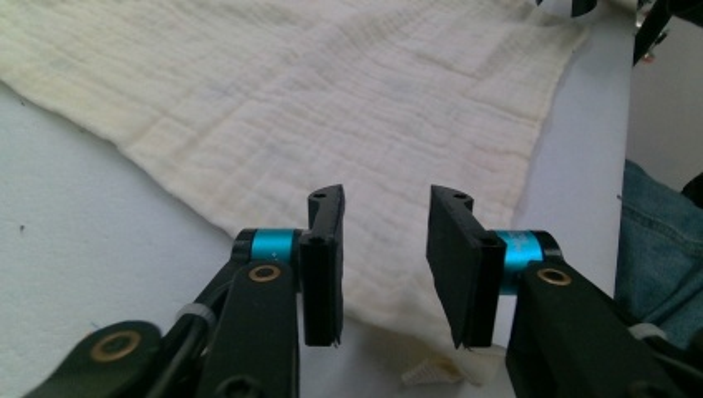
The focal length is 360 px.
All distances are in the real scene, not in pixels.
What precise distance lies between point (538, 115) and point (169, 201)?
0.201 metres

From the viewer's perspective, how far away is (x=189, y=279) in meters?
0.123

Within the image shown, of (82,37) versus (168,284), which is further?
(82,37)

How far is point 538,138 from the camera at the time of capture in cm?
19.9

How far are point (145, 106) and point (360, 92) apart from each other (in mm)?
106

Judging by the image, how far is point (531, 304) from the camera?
6.5 centimetres

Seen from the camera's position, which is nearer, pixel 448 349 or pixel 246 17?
pixel 448 349

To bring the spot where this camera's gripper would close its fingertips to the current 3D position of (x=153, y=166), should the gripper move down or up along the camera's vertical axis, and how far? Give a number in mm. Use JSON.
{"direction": "up", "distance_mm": 21}

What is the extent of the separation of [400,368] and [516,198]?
9.9cm

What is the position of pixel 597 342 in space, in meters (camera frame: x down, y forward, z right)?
(0.021, 0.053, 0.037)

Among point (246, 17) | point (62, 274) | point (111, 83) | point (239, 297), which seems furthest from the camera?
point (246, 17)

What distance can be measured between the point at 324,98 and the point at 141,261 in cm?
11.5

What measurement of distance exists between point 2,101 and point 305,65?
0.454ft

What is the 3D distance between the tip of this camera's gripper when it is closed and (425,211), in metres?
0.049

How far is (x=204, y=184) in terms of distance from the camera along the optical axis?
14.6 cm

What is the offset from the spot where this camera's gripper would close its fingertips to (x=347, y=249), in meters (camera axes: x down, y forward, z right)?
(0.012, 0.026, -0.011)

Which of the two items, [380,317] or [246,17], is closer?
[380,317]

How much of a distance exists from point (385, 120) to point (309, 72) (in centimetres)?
5.2

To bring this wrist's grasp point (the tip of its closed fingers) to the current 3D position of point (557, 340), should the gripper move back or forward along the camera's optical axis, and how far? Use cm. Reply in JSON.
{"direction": "back", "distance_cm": 5.8}

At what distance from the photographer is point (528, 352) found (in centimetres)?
6.9

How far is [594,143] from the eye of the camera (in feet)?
0.673

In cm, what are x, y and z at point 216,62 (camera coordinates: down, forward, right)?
(-7.4, 19.3, -7.3)

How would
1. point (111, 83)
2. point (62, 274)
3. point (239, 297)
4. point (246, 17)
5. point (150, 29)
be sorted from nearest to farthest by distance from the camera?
1. point (239, 297)
2. point (62, 274)
3. point (111, 83)
4. point (150, 29)
5. point (246, 17)

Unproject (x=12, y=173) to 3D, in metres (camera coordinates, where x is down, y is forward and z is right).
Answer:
(-0.010, 0.136, -0.129)

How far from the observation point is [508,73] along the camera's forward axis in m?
0.232

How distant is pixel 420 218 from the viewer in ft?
0.506

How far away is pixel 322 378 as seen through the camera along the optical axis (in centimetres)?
11.2
